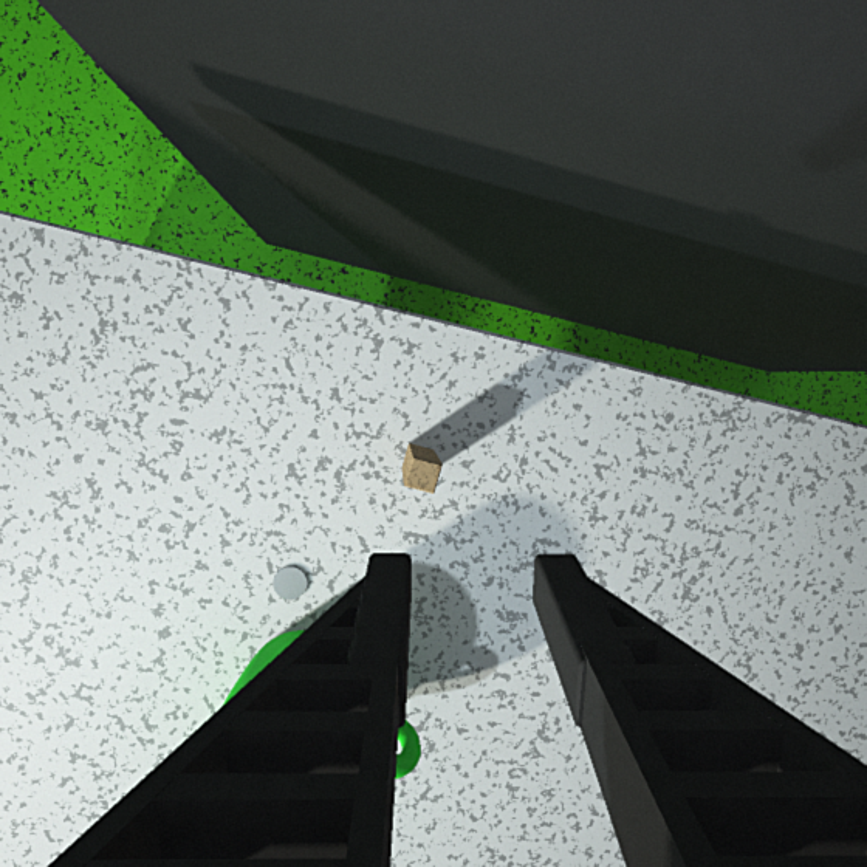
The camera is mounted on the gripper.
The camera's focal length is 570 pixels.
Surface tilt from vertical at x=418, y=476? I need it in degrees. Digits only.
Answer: 89
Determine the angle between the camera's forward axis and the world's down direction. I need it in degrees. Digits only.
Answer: 8
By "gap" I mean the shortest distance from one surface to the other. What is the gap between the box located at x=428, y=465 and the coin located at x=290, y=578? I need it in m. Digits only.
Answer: 0.079
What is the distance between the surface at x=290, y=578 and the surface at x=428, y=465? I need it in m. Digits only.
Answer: 0.113
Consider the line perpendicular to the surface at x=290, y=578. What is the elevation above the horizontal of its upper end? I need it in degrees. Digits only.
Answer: 90
